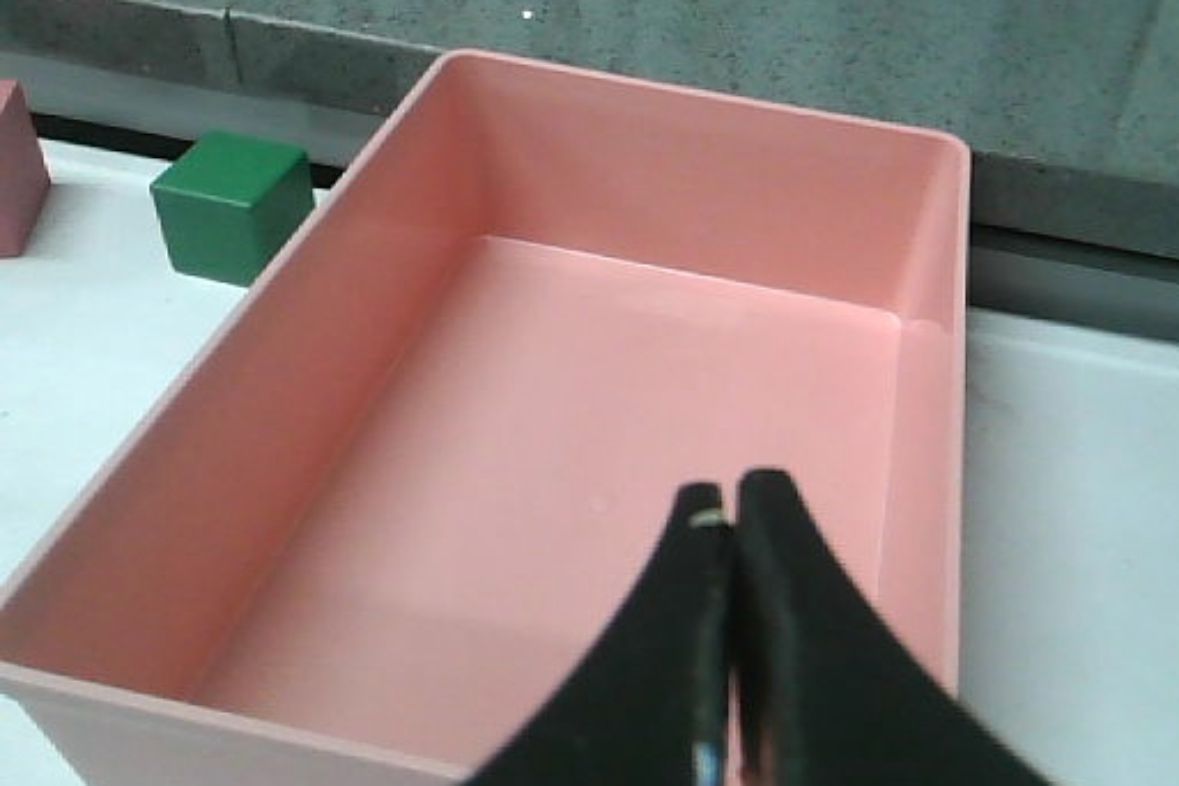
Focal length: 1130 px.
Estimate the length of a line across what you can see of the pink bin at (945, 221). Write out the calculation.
Real size ~ 24.7 cm
Edges: (127, 441), (961, 441)
Apparent size = 961 - 127 = 834 px
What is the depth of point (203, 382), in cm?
35.0
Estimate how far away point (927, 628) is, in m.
0.326
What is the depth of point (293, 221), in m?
0.531
